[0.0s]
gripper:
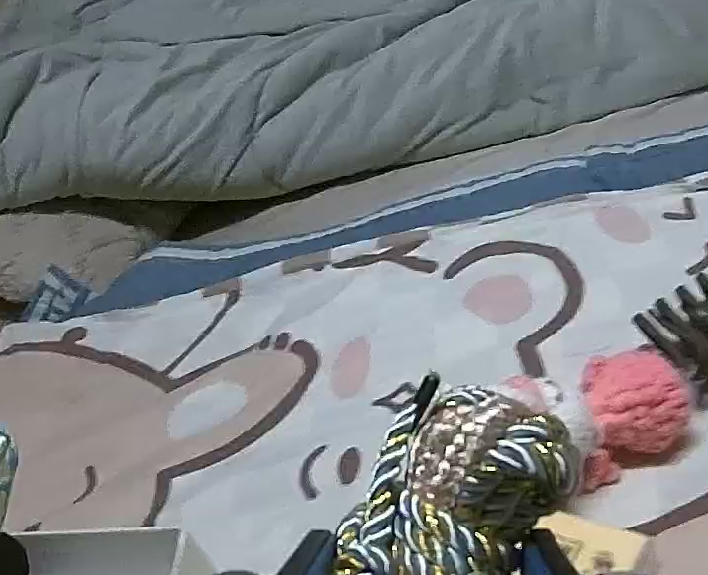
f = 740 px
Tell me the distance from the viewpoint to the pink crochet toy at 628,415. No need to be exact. Approximately 327 millimeters.
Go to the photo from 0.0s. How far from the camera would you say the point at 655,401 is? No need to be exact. Approximately 321 millimeters.
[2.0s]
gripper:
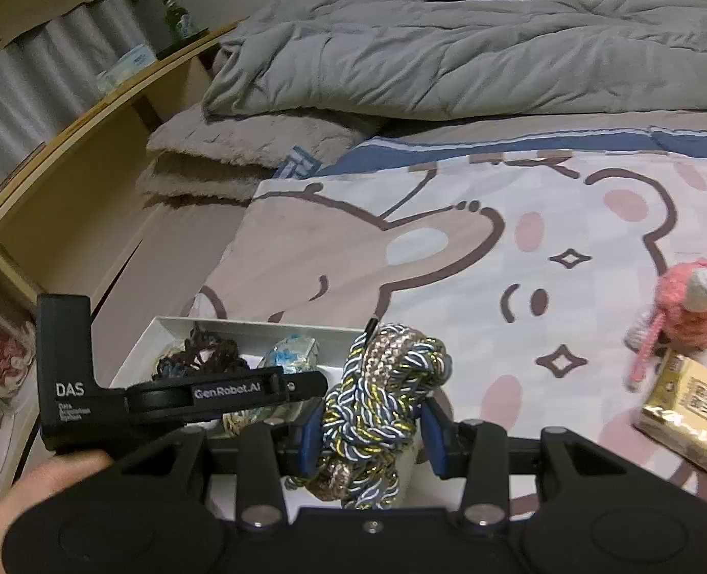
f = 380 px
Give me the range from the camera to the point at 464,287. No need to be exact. Approximately 318 millimeters.
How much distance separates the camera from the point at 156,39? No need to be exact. Approximately 997 millimeters.
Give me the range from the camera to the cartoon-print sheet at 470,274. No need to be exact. Approximately 324 millimeters.
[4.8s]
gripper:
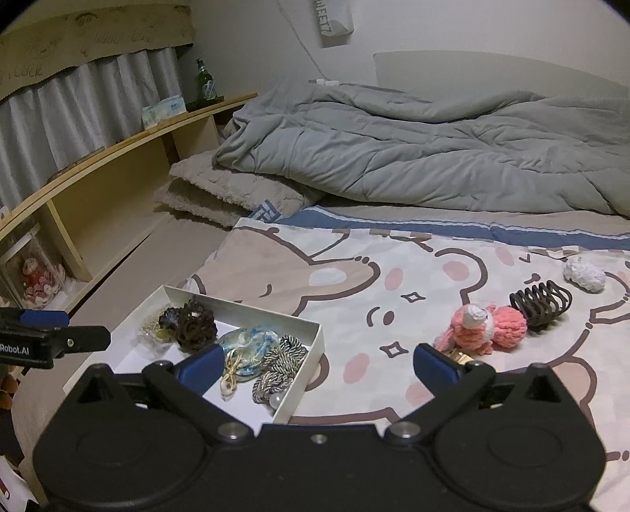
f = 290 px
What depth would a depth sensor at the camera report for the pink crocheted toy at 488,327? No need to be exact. Approximately 296 millimeters.
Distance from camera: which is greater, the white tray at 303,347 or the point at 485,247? The point at 485,247.
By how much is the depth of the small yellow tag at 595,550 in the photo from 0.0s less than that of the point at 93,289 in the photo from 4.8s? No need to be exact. 346 millimeters.
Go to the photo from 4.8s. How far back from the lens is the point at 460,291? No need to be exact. Approximately 414 millimeters.
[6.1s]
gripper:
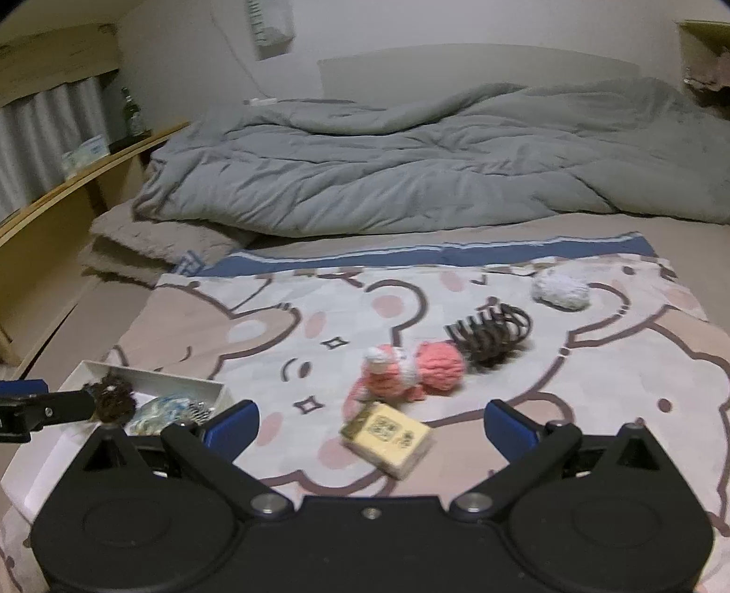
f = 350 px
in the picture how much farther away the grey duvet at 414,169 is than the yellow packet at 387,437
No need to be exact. Approximately 416 millimeters.
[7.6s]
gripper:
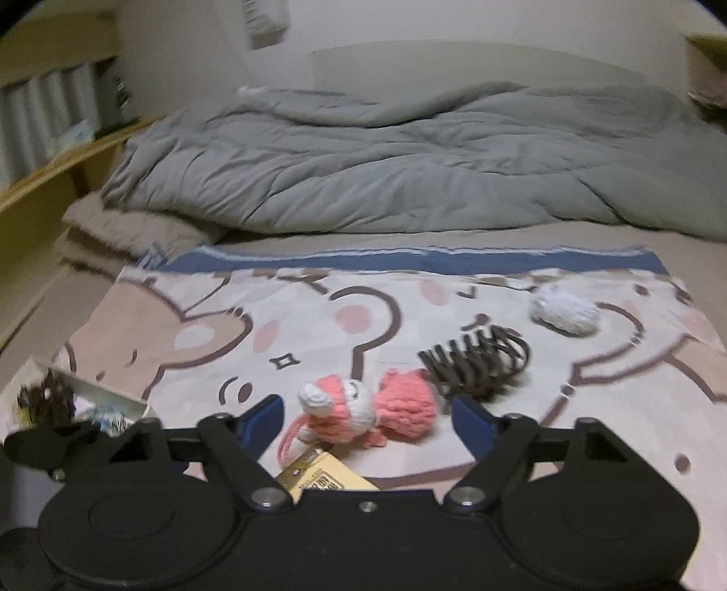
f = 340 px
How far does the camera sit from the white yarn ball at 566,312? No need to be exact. Approximately 326 millimeters.
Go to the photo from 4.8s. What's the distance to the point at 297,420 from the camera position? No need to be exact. Approximately 306 millimeters.
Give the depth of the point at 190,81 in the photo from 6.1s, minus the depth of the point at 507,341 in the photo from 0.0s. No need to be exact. 604 millimeters.
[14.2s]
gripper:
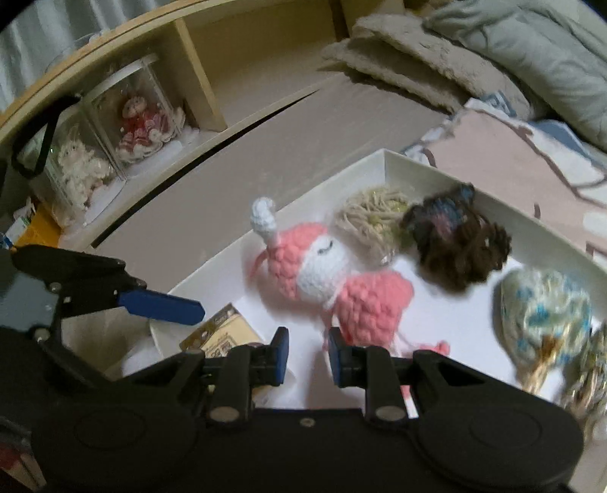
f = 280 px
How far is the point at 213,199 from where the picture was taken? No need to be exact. Approximately 385 millimeters.
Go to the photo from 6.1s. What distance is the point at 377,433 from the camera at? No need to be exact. Approximately 308 millimeters.
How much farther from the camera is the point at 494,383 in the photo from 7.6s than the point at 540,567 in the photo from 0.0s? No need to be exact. 172 millimeters.
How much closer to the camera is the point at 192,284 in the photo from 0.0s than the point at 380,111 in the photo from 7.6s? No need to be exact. 139 millimeters.
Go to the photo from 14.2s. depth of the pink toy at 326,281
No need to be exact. Approximately 174 millimeters.
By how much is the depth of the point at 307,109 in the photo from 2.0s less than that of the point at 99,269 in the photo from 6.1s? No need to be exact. 137 millimeters.
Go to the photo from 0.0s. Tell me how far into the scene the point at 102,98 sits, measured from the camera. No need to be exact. Approximately 735 millimeters.
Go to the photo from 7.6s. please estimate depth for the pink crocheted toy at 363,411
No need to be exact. Approximately 246 millimeters.
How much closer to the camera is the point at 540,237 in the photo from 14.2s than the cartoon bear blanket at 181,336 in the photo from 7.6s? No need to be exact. 237 millimeters.
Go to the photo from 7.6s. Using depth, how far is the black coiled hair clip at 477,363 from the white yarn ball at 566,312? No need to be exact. Approximately 136 millimeters.
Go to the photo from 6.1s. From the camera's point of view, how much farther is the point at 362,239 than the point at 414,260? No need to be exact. Approximately 140 millimeters.
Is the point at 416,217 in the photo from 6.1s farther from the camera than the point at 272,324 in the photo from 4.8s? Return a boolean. True
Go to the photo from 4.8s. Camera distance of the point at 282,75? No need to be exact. Approximately 1081 millimeters.
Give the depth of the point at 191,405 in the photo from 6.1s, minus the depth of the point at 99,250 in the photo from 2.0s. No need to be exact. -438 millimeters.
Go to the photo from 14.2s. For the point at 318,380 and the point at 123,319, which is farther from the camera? The point at 123,319.
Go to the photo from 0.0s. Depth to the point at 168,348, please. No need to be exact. Approximately 589 millimeters.
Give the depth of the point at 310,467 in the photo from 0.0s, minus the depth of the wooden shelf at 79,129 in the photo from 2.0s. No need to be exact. -140 millimeters.
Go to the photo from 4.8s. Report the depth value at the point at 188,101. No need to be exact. Approximately 1188 millimeters.
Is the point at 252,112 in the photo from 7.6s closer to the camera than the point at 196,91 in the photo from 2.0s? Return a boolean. True
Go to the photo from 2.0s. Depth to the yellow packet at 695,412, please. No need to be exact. Approximately 144 millimeters.
